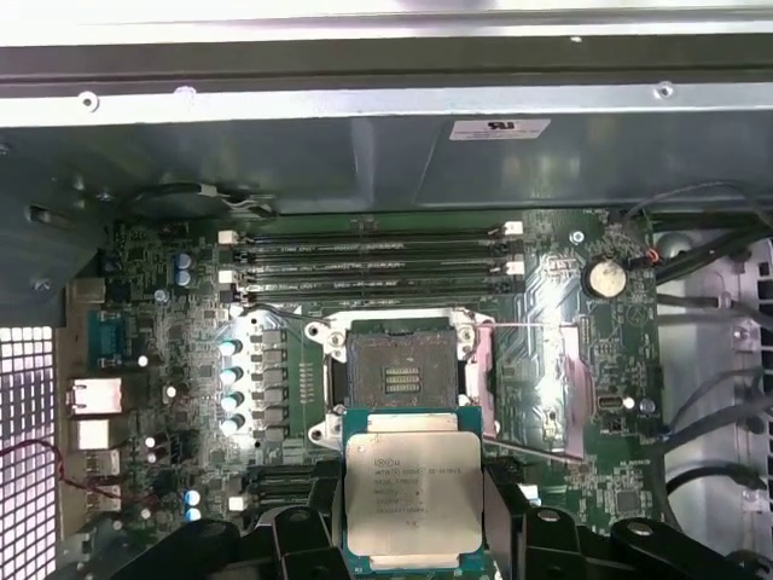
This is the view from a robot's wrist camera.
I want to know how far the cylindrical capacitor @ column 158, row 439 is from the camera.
Roughly 24.9 centimetres from the viewpoint.
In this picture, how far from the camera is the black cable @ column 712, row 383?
About 27.8 centimetres.
